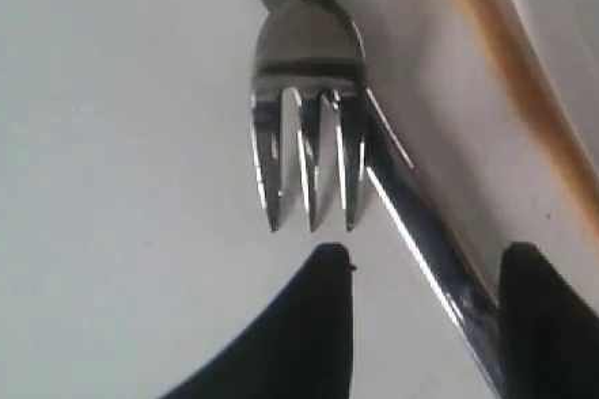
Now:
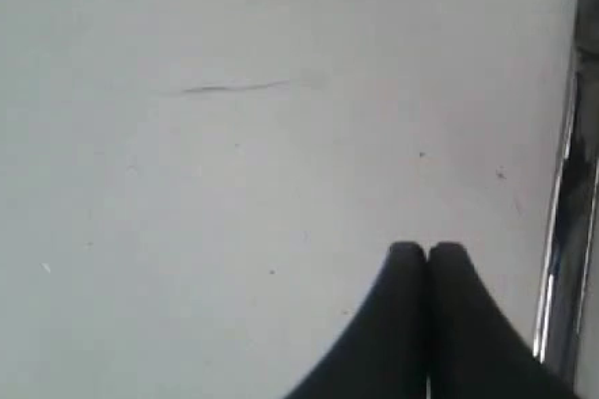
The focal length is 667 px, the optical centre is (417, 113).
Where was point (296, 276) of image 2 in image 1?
out of view
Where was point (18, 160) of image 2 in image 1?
out of view
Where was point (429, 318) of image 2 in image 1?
on the gripper
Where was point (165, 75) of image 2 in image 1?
out of view
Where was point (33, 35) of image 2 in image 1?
out of view
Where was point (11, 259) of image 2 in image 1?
out of view
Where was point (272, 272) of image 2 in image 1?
out of view
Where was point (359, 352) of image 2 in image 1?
on the gripper
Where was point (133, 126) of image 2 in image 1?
out of view
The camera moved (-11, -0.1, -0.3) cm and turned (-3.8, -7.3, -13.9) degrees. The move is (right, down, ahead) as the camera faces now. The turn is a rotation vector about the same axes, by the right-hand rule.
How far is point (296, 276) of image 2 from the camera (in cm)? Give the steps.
Same point in image 1: out of view, so can't triangulate
Depth ≈ 16.9 cm
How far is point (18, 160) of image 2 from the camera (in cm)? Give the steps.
Same point in image 1: out of view, so can't triangulate
Depth ≈ 17.1 cm
